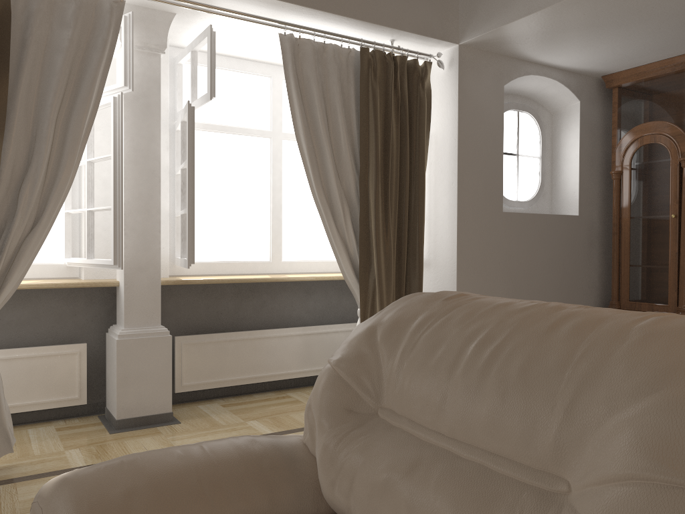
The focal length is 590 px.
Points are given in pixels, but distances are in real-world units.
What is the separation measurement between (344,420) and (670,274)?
3649 millimetres

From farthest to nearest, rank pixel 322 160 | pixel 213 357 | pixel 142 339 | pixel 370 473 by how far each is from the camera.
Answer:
pixel 213 357 > pixel 322 160 > pixel 142 339 > pixel 370 473

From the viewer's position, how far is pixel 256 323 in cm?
407

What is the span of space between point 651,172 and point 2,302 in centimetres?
410

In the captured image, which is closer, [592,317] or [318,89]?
[592,317]

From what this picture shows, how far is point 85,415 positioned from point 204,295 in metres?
0.99

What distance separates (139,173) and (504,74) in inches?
96.8

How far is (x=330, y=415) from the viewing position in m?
1.25

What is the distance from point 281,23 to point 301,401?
90.2 inches

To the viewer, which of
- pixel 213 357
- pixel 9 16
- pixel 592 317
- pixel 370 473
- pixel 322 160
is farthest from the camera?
pixel 213 357

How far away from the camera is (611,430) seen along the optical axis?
79 cm

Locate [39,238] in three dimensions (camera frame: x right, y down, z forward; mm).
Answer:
(-1392, -85, 2728)

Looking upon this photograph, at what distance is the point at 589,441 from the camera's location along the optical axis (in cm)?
83

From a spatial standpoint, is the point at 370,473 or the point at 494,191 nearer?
the point at 370,473

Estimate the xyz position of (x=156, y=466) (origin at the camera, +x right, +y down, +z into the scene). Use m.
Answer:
(-0.37, 0.42, 1.19)

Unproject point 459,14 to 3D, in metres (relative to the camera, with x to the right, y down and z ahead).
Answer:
(0.75, -1.55, 3.79)

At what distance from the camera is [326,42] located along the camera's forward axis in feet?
12.4

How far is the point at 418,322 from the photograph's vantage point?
4.13ft

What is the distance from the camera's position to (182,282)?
355 centimetres

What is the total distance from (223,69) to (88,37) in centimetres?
128

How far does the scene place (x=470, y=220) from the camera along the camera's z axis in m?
3.88

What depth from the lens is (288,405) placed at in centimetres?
375

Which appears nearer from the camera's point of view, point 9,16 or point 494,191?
point 9,16
